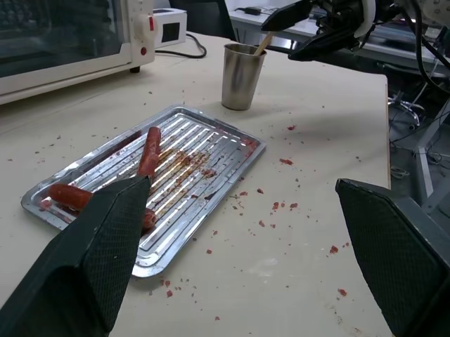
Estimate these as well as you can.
- If someone named the wrong side of the cup for the sausage from the camera's view, which side would the error say: left or right?
- right
- Which way, right or left, is the wrong direction to pan the camera to centre the sausage?
- right
